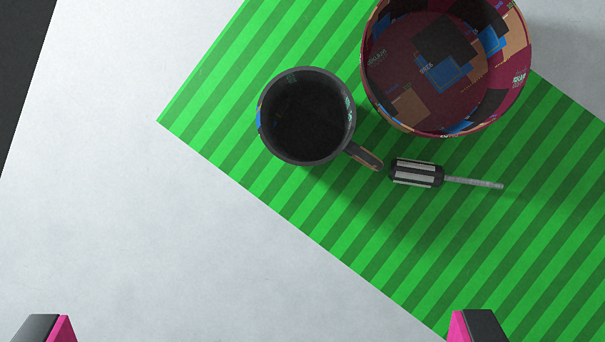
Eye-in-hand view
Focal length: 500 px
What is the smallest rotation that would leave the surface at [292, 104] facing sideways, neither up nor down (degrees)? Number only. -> 90
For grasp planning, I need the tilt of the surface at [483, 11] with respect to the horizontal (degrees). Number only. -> 82
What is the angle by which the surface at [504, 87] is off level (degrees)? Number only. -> 83
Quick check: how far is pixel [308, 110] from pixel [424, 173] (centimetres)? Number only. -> 13
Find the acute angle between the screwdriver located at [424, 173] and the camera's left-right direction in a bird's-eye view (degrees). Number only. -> 9
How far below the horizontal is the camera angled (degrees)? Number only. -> 87
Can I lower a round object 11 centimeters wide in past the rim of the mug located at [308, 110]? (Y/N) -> N
